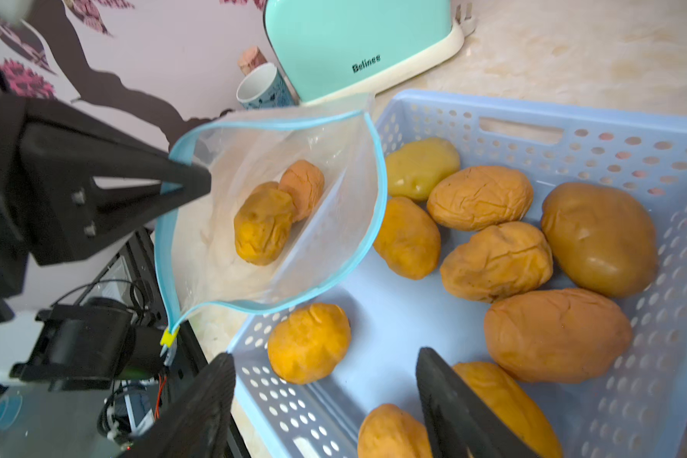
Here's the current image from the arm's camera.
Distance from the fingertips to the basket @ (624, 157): 27.5 centimetres.
